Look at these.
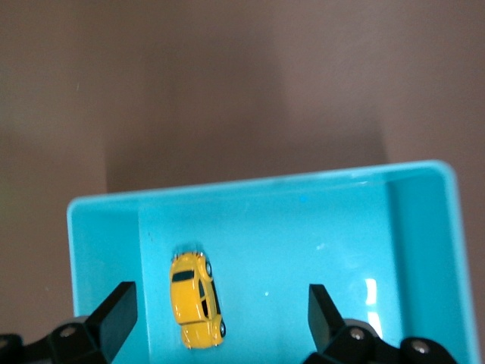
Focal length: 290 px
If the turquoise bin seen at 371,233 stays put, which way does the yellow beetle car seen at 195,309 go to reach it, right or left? right
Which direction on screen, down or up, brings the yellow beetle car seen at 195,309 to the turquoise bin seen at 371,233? up
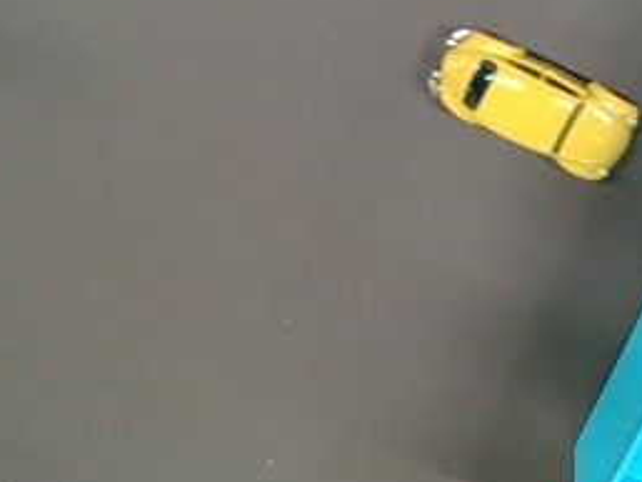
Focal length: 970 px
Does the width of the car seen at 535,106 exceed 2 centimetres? Yes.
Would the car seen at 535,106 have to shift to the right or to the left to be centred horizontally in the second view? left
